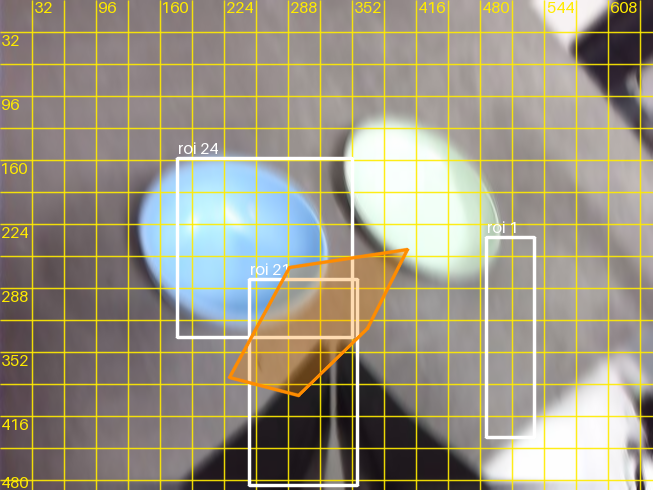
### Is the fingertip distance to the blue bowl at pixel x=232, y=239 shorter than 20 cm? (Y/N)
N

